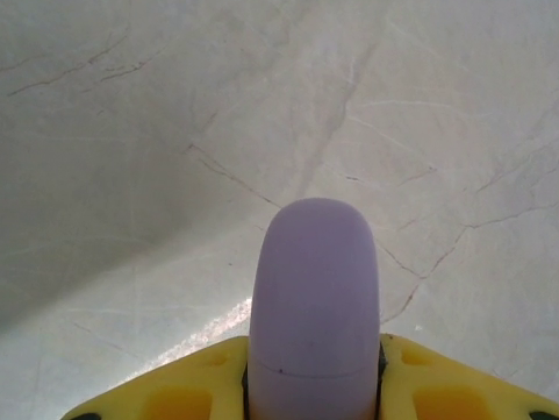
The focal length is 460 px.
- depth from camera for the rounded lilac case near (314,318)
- Its depth is about 6.3 centimetres.
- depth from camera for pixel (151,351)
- Its depth is about 12.5 centimetres.
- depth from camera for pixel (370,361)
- Its depth is about 6.5 centimetres.
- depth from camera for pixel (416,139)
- Its depth is about 17.4 centimetres.
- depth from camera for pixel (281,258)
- Its depth is about 6.8 centimetres.
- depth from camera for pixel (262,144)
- Its depth is about 13.5 centimetres.
